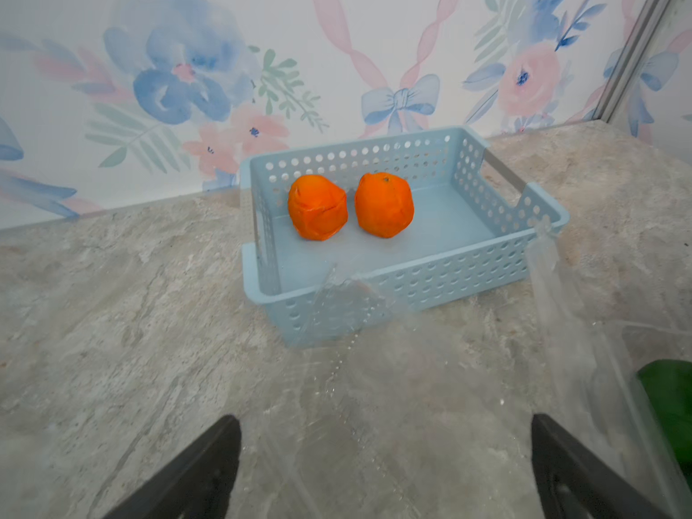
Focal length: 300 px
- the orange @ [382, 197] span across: 7.0 centimetres
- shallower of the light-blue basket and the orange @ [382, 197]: the light-blue basket
